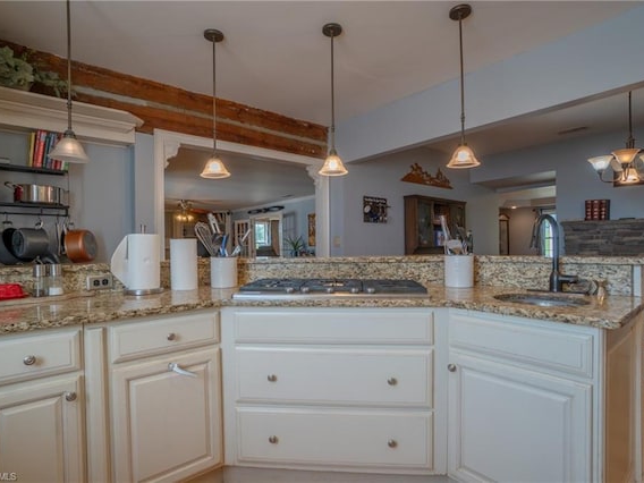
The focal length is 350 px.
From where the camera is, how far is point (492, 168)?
553 centimetres

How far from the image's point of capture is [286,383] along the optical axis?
158 centimetres

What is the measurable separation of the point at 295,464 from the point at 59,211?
2.33m

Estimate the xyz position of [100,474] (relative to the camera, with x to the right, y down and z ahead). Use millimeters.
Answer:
(-811, 855, 1324)

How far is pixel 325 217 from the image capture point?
4.05 meters

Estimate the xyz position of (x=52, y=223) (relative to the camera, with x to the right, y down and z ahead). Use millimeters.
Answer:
(-1886, -123, 2541)

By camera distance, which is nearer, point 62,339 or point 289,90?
point 62,339

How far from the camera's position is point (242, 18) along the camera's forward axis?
83.3 inches

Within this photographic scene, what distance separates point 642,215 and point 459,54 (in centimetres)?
343

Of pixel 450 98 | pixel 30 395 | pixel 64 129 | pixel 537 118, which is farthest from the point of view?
pixel 537 118

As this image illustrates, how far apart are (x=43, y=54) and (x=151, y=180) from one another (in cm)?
105

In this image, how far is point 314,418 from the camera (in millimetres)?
1581

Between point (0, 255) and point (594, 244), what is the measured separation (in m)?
5.82

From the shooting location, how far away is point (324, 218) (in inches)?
159

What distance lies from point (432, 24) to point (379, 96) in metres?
1.14

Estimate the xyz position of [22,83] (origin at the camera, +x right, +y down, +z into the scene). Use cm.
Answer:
(-187, -99, 227)

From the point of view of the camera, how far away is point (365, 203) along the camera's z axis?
13.9ft

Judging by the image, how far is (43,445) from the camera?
122cm

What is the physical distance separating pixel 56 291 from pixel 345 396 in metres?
1.42

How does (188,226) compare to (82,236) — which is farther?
(188,226)

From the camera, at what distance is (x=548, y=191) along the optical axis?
7.86 meters

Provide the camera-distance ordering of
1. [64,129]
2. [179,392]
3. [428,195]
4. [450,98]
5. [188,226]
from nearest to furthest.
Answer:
[179,392]
[64,129]
[450,98]
[428,195]
[188,226]

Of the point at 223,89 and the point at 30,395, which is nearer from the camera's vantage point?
the point at 30,395
